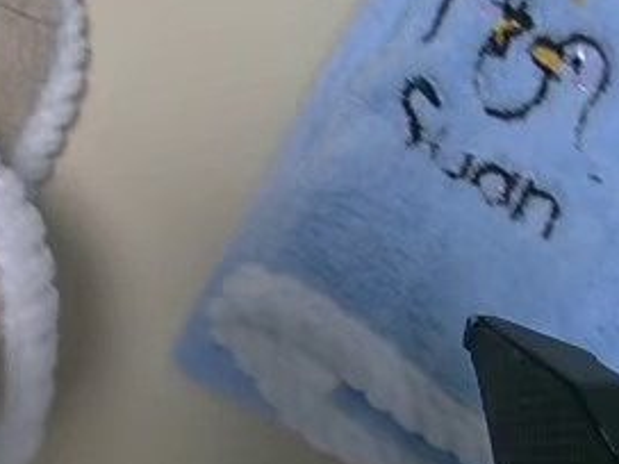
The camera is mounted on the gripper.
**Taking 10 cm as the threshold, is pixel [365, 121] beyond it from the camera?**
Yes

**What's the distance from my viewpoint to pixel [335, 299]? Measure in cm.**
Roughly 17.8 cm from the viewpoint.

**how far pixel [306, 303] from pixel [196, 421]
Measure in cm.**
About 3.9 cm apart.

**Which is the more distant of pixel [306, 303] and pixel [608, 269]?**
Pixel [608, 269].

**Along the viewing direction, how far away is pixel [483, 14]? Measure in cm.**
It's 19.3 cm away.

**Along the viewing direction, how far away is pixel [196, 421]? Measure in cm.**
The depth is 19.1 cm.

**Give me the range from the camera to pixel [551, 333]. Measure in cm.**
Depth: 19.6 cm.

